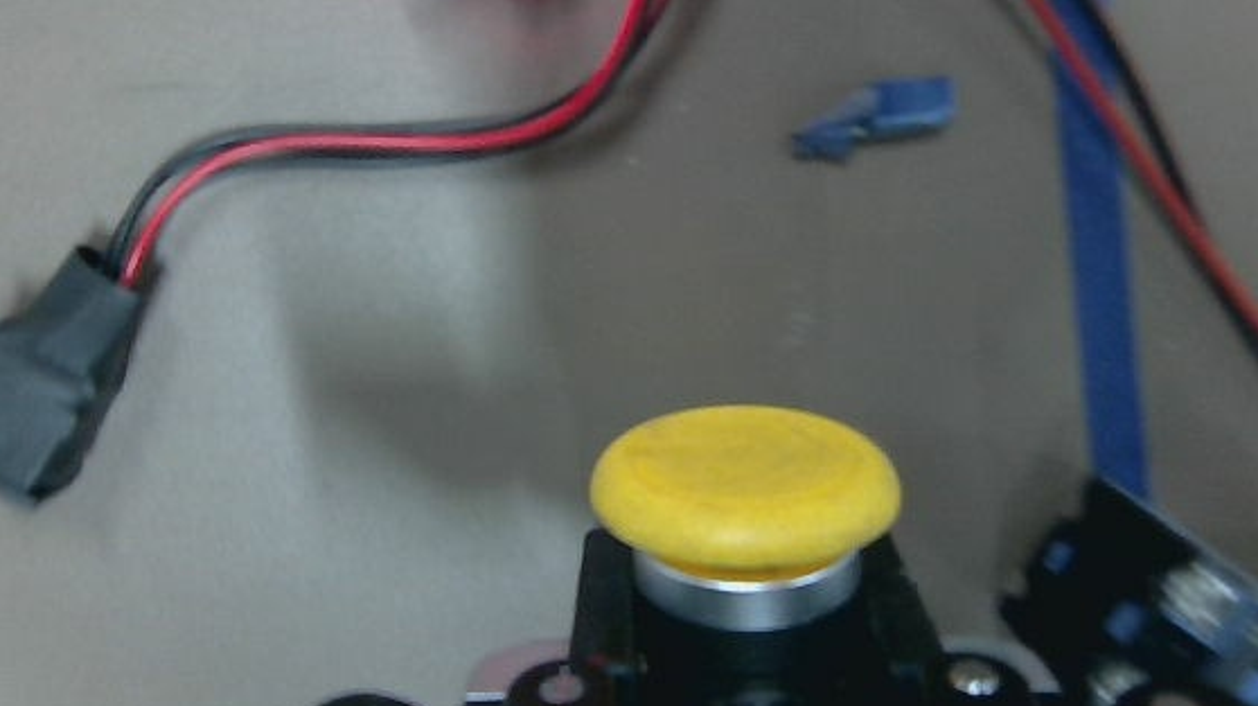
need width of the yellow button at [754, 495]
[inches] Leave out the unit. 1.5
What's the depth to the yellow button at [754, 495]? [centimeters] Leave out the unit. 12.1
